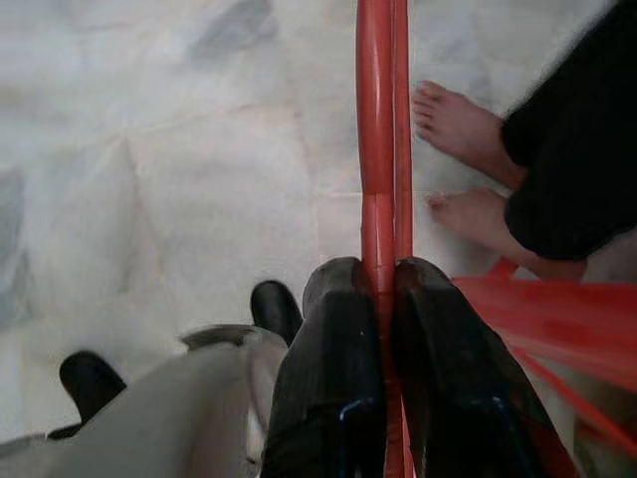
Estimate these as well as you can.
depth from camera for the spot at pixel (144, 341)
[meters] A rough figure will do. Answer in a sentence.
The camera is separated from the spot at pixel (144, 341) by 0.65m.
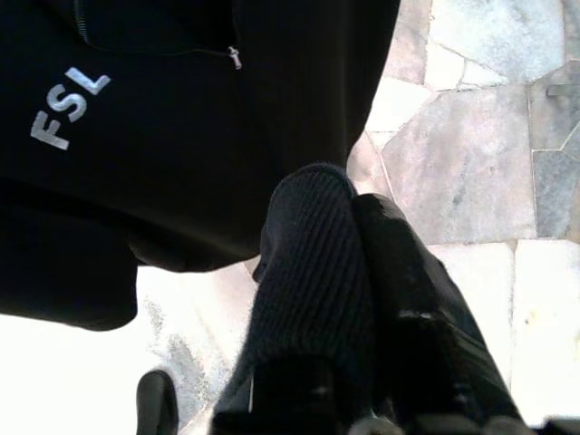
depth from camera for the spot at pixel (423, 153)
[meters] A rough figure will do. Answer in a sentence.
The camera is separated from the spot at pixel (423, 153) by 0.78m.
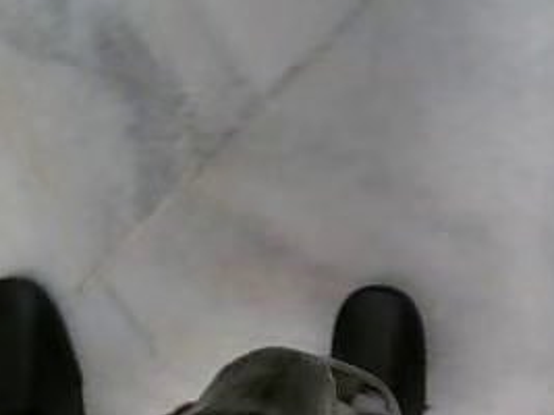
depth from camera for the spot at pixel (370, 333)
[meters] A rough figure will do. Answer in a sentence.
The camera is separated from the spot at pixel (370, 333) by 0.59m.
